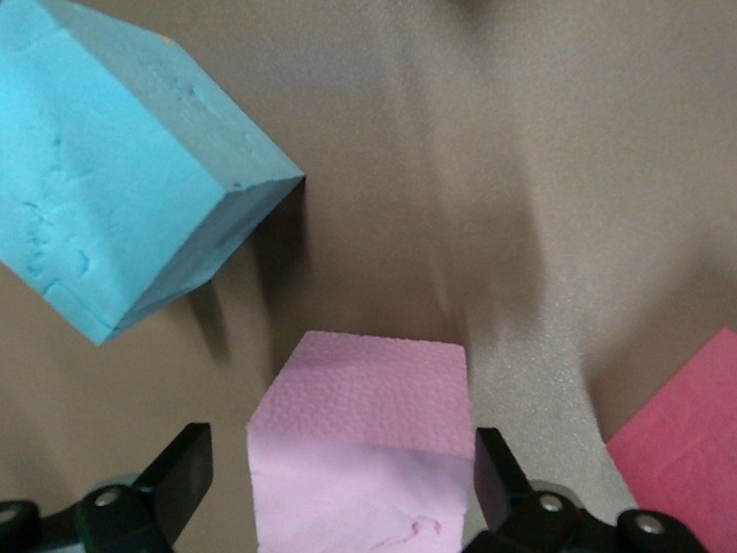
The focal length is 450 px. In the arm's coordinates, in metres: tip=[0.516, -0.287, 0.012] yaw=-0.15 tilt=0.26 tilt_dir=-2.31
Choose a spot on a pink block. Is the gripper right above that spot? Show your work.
Pink block: at (363, 449)
Where the gripper would land: (344, 450)
Offset right in the picture ≈ 0.015 m
Offset up in the picture ≈ 0.035 m
Picture right, in the arm's axes = (cos(yaw), sin(yaw)) = (cos(-0.15), sin(-0.15)) = (0.989, -0.149)
Picture up, in the arm's axes = (-sin(yaw), cos(yaw)) = (0.149, 0.989)
Move = offset right × picture right + offset up × picture up = 0.015 × (0.989, -0.149) + 0.035 × (0.149, 0.989) = (0.020, 0.032) m
New position = tip + move = (0.516, -0.287) + (0.020, 0.032) = (0.536, -0.255) m
Distance to move = √(0.020² + 0.032²) = 0.038 m
Lined up (within 0.02 m)? 0.038 ≥ 0.02, so no
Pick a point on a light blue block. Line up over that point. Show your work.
Light blue block: at (127, 173)
Where the gripper would land: (344, 450)
Offset right in the picture ≈ -0.038 m
Offset up in the picture ≈ 0.103 m
Picture right, in the arm's axes = (cos(yaw), sin(yaw)) = (cos(-0.15), sin(-0.15)) = (0.989, -0.149)
Picture up, in the arm's axes = (-sin(yaw), cos(yaw)) = (0.149, 0.989)
Move = offset right × picture right + offset up × picture up = -0.038 × (0.989, -0.149) + 0.103 × (0.149, 0.989) = (-0.022, 0.108) m
New position = tip + move = (0.516, -0.287) + (-0.022, 0.108) = (0.494, -0.179) m
Distance to move = √((-0.022)² + 0.108²) = 0.110 m
Lined up to begin with (within 0.02 m)? 0.110 ≥ 0.02, so no
